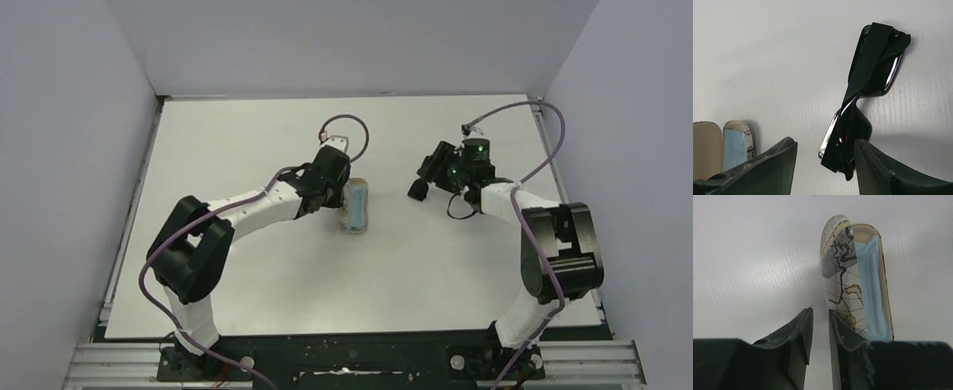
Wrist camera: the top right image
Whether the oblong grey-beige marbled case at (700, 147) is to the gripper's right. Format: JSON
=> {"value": false}
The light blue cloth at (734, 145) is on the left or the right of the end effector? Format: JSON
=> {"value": "left"}
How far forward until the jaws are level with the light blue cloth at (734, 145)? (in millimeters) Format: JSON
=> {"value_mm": 60}
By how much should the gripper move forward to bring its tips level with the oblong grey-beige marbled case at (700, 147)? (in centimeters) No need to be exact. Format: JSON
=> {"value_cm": 5}
